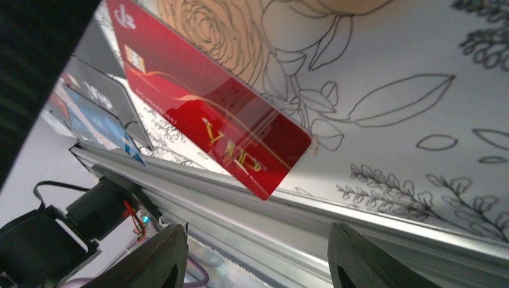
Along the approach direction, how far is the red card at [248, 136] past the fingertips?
approximately 0.9 centimeters

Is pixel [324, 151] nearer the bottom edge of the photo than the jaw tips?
no

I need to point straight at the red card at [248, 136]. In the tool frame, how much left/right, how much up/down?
left by 0.5 centimeters, up by 3.7 centimeters

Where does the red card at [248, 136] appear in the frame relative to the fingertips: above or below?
above

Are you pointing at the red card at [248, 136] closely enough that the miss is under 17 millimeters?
no

